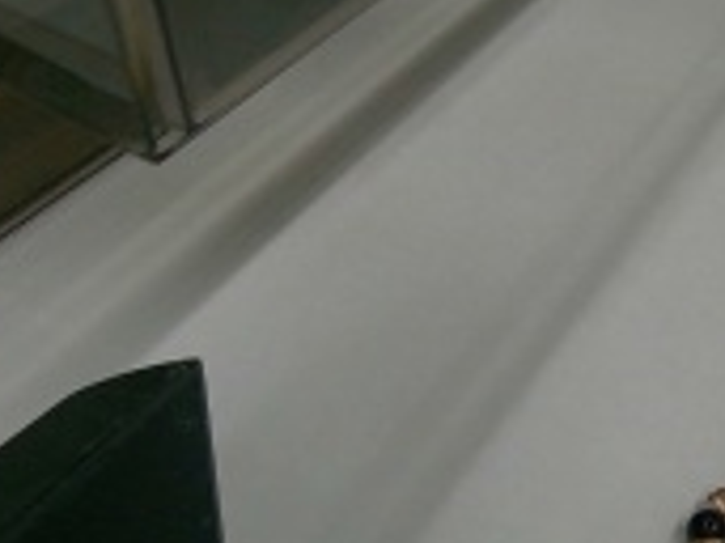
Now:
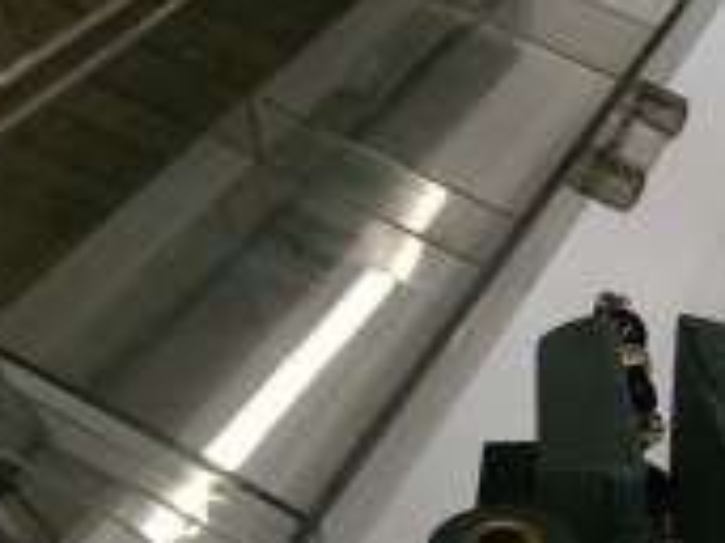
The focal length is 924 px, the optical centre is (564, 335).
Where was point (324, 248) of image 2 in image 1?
[291, 4]
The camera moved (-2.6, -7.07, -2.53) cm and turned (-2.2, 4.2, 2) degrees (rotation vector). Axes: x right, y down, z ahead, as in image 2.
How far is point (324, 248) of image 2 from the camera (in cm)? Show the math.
In image 1: (291, 4)
Lens distortion: small
With the camera's turn undone = (291, 4) rotated by (2.2, -4.2, -2) degrees = (198, -34)
Shift in y = -34 - 248 = -282 px
Pixels from centre = -34 - 335 = -369 px
Depth = (focal length * move down - pixels from centre * move ahead) / shift = (924 * (-7.07) - (-369) * (-2.53)) / (-282) = (-6532.68 - 933.57) / (-282) = -7466.25 / (-282) = 26.5 cm
